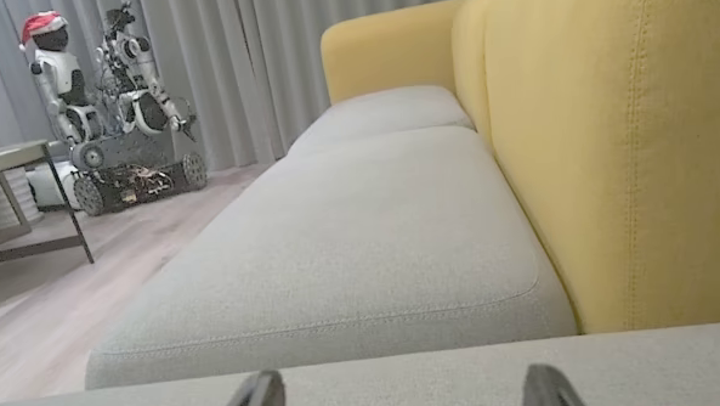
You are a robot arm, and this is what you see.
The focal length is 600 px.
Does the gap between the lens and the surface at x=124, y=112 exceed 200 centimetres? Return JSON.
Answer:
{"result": true}
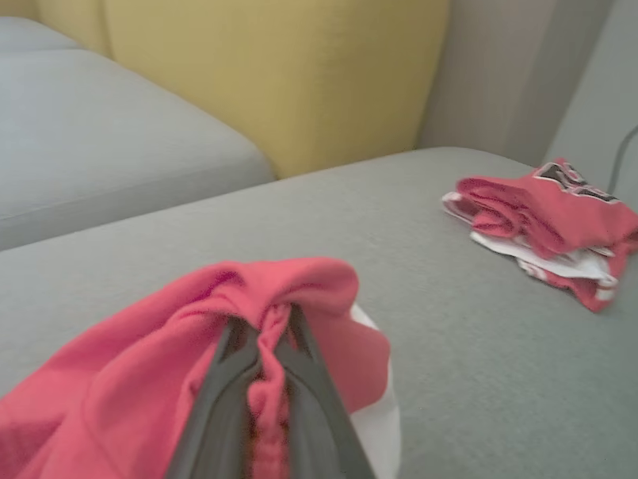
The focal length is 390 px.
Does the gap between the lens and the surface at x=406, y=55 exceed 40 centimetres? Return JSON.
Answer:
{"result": true}
